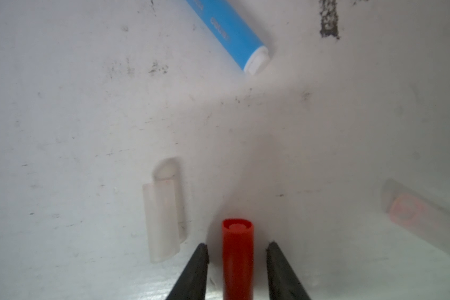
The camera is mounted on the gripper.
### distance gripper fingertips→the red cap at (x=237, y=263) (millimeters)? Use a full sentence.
The red cap at (x=237, y=263) is located 7 mm from the end effector's fingertips.

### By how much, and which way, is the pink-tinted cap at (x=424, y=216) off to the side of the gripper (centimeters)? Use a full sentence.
With respect to the gripper tips, the lateral displacement of the pink-tinted cap at (x=424, y=216) is 9.8 cm to the right.

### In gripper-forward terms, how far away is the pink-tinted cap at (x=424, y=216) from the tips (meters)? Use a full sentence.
The gripper's remaining advance to be level with the pink-tinted cap at (x=424, y=216) is 0.005 m.

